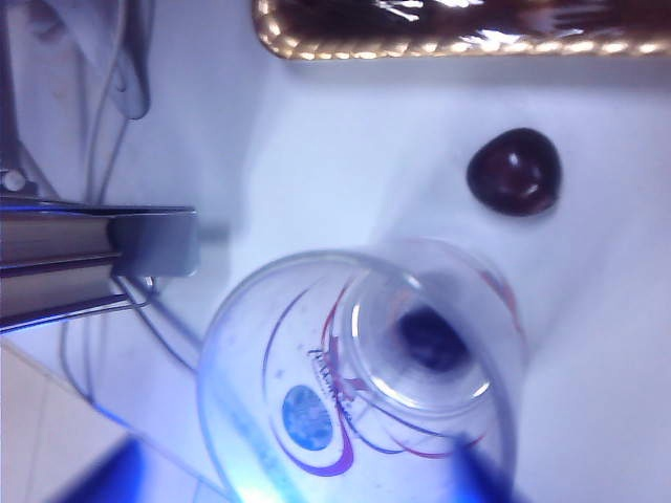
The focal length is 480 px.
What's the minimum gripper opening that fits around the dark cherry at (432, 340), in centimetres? 2.7 centimetres
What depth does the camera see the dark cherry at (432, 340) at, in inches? 7.4 inches
